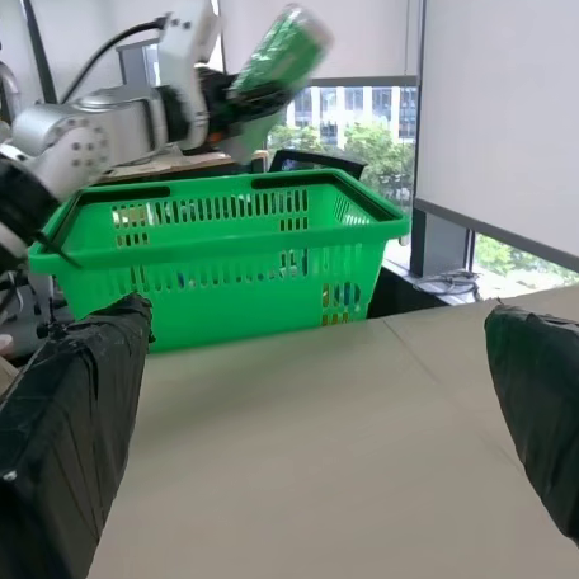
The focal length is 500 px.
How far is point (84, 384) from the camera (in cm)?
6.8
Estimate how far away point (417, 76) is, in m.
1.184
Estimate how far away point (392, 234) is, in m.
0.533
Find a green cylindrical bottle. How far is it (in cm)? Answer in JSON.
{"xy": [299, 41], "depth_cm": 41.6}
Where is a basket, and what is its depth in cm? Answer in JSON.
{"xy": [239, 257], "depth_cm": 52.1}
